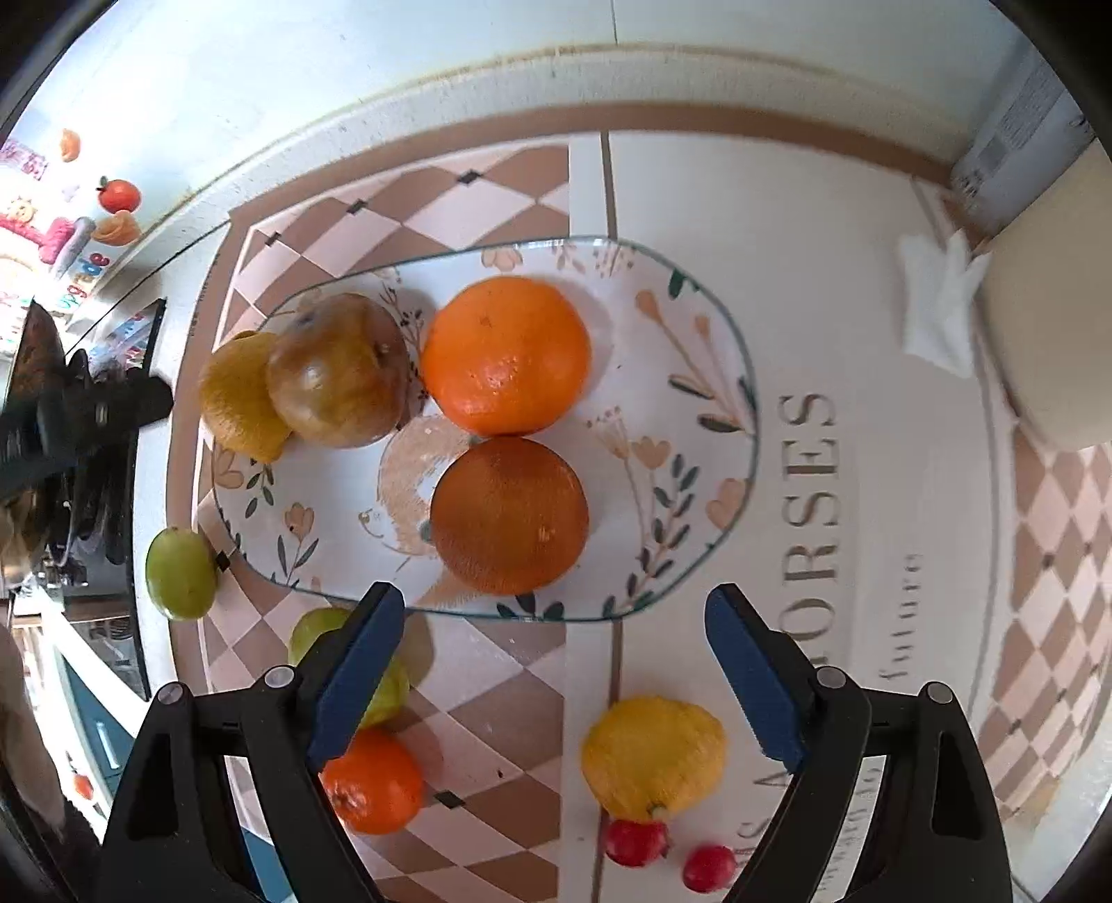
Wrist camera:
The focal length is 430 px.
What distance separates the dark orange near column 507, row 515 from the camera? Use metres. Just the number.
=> 0.128
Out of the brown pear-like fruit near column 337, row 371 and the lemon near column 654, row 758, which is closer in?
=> lemon
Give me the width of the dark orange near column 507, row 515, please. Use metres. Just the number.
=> 0.051
